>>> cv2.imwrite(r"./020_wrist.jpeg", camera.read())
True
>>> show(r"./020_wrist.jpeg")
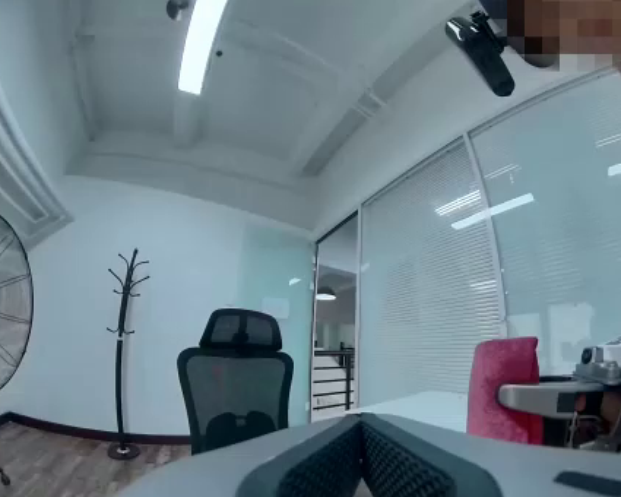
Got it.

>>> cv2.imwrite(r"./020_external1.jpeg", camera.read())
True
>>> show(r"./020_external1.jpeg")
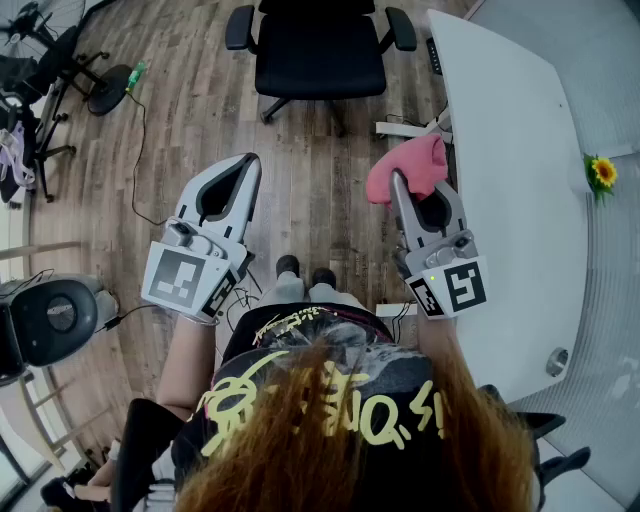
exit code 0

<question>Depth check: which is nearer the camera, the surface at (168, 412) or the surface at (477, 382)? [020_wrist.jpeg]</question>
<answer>the surface at (477, 382)</answer>
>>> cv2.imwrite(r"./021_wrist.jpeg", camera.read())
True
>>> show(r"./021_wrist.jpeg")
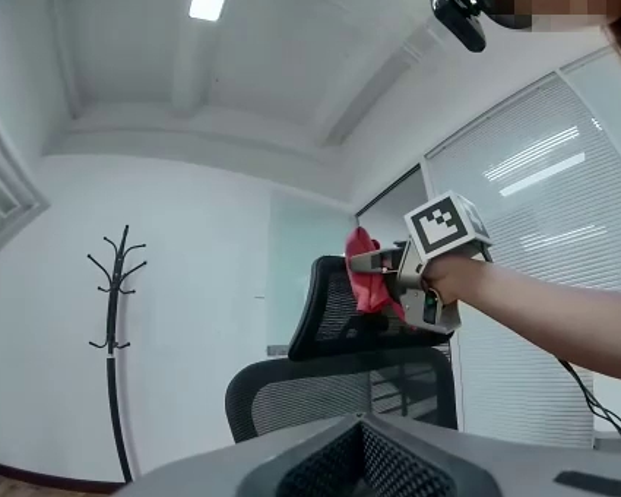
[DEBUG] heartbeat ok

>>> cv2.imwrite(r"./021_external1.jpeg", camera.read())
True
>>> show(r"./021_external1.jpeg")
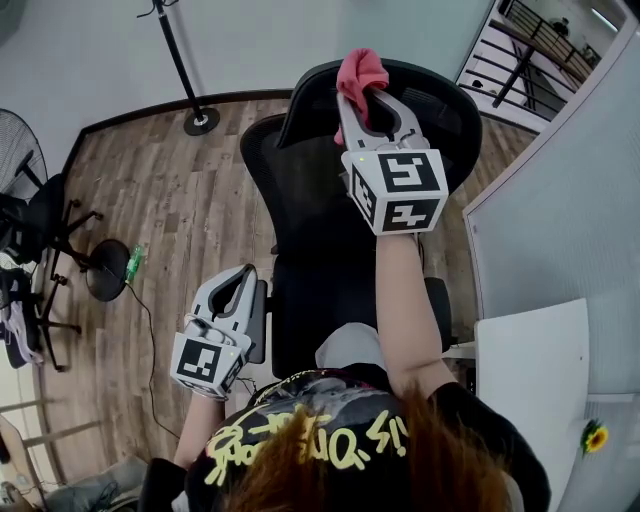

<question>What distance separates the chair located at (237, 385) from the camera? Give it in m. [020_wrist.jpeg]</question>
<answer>0.83 m</answer>
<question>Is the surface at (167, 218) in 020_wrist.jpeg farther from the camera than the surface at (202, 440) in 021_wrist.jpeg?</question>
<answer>yes</answer>
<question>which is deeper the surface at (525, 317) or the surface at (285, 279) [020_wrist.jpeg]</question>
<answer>the surface at (285, 279)</answer>
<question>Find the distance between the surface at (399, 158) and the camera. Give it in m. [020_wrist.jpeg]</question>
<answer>1.78 m</answer>
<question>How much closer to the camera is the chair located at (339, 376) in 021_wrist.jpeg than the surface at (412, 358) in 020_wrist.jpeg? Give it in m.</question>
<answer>0.82 m</answer>
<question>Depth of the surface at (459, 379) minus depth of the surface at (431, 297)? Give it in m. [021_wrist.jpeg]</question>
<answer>0.71 m</answer>
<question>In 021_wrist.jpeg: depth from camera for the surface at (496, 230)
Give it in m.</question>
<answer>0.98 m</answer>
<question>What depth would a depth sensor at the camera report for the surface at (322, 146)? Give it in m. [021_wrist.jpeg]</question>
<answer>2.73 m</answer>
